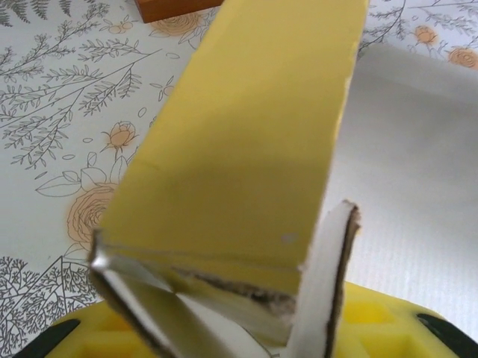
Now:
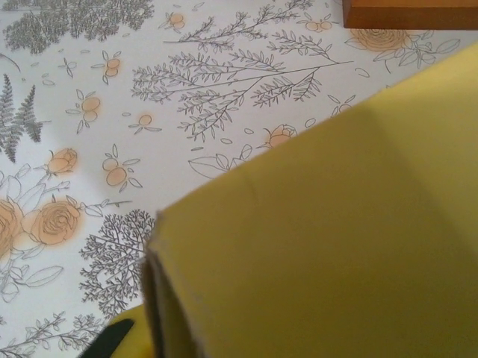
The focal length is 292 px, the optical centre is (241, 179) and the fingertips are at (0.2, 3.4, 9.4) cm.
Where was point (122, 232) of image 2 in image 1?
out of view
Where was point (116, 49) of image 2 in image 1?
out of view
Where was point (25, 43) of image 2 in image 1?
out of view
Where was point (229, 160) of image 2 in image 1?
[78, 173]
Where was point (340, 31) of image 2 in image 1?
[142, 27]
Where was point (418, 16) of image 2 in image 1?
out of view
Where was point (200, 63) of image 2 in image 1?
[13, 94]
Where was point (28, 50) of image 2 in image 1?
out of view
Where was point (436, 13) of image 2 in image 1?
out of view
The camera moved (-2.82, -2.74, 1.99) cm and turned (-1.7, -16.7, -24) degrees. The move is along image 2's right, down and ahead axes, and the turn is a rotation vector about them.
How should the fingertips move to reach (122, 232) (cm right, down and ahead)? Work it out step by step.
In image 1: out of view, so can't triangulate
Estimated depth ≈ 16.6 cm
Right of the camera = (x - centre x) · depth / focal length = (122 - 241) · 16.6 / 292 = -6.8 cm
Down from the camera = (y - centre y) · depth / focal length = (232 - 179) · 16.6 / 292 = 3.0 cm
Offset = (right, down, depth) - fingertips = (-6.8, 3.0, 16.6) - (0.2, 3.4, 9.4) = (-7.0, -0.4, 7.2) cm
Would the fingertips close on that exact spot? no
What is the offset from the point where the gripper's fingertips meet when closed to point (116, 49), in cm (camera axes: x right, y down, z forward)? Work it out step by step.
In image 1: out of view, so can't triangulate
Estimated depth ≈ 21.9 cm
Right of the camera ≈ -9.5 cm
Down from the camera ≈ -9.9 cm
Offset = (right, down, depth) - fingertips = (-9.5, -9.9, 21.9) - (0.2, 3.4, 9.4) = (-9.7, -13.3, 12.5) cm
Would the fingertips close on that exact spot? no
